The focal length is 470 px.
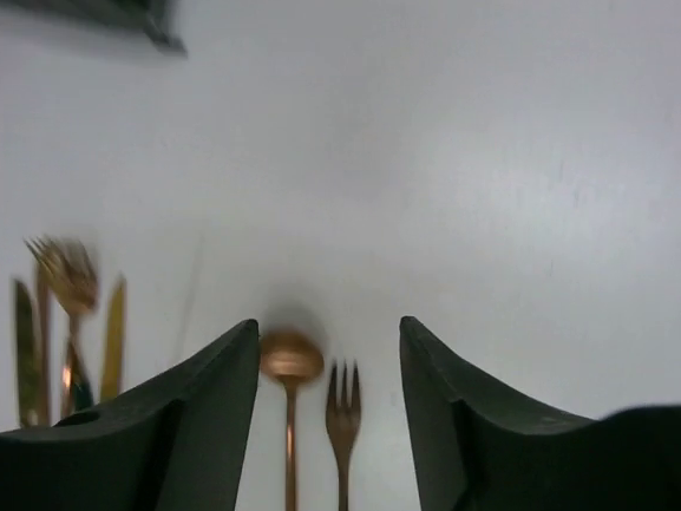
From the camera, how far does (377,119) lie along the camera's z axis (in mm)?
294

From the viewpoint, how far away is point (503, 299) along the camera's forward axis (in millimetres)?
287

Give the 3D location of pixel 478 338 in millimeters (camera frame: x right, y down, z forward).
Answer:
(87, 52, 291)

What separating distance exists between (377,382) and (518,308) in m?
0.102

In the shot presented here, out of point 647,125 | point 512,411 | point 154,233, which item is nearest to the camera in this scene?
point 512,411

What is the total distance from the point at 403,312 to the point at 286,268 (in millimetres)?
82

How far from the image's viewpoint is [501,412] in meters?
0.072

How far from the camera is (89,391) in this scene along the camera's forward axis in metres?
0.345

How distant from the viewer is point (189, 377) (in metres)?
0.095

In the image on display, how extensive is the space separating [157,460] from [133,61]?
32.3 cm

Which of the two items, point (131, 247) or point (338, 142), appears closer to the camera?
point (338, 142)

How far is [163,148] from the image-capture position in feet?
1.055

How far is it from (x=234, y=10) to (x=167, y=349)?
0.235m

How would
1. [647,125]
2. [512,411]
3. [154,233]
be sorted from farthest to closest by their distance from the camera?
[154,233] > [647,125] > [512,411]

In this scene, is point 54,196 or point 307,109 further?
point 54,196

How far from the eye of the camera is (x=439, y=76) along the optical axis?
28.6cm

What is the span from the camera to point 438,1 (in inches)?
11.15

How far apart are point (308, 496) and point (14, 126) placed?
340mm

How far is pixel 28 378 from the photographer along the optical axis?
0.354 m

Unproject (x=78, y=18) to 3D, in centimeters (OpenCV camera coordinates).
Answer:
(-18.0, -16.3, 32.3)

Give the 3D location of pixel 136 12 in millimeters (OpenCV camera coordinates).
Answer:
(-125, -149, 288)

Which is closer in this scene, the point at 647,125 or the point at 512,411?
the point at 512,411

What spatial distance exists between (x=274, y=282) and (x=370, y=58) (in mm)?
156
